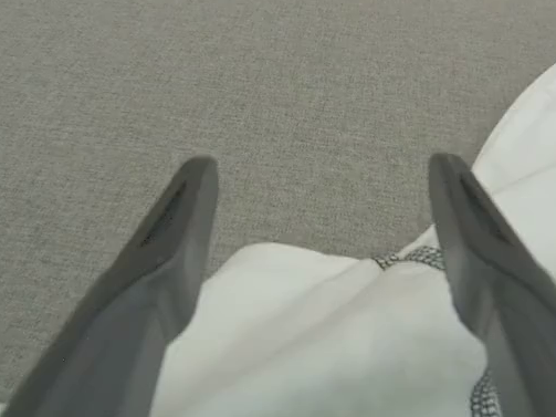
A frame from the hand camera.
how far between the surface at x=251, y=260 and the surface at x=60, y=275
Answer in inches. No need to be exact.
3
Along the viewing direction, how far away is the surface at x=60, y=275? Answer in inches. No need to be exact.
8
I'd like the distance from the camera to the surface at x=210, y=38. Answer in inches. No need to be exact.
11
